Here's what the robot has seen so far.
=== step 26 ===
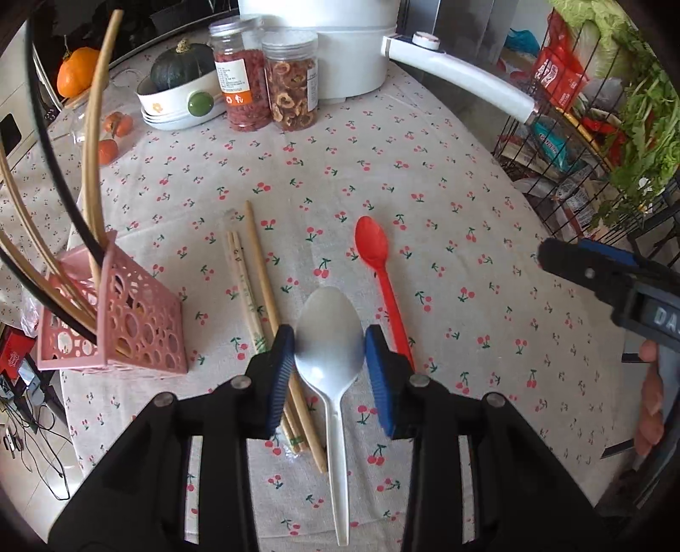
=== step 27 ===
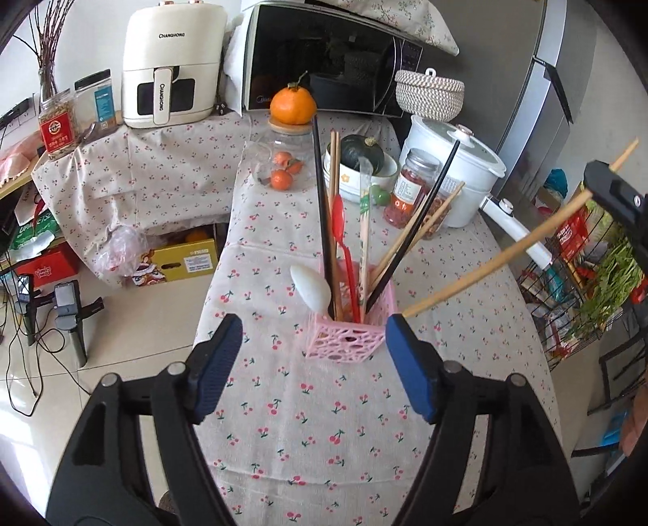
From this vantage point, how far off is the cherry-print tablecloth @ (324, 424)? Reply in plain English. 21.8 cm.
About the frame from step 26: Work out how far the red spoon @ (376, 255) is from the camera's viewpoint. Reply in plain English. Roughly 21.2 cm.
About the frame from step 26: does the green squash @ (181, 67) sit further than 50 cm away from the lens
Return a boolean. false
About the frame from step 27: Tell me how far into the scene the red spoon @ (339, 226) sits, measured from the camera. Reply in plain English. Close to 21.1 cm.
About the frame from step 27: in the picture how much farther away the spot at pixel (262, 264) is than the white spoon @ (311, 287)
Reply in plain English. My estimate is 15.6 cm.
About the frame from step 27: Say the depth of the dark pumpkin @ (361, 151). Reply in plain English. Roughly 43.2 cm.
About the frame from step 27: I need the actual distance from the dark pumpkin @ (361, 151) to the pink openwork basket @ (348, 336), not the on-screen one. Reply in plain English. It's about 34.6 cm.
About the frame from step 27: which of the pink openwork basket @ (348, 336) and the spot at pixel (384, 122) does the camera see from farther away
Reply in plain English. The farther one is the spot at pixel (384, 122).
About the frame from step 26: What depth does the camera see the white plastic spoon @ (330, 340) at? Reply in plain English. Depth: 11.2 cm.
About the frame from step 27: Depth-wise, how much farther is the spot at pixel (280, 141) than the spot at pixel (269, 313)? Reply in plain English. My estimate is 10.6 cm.
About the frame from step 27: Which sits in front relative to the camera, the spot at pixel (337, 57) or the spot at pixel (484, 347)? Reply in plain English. Pretty sure it's the spot at pixel (484, 347).
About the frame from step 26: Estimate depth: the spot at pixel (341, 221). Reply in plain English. I'd estimate 23.1 cm.
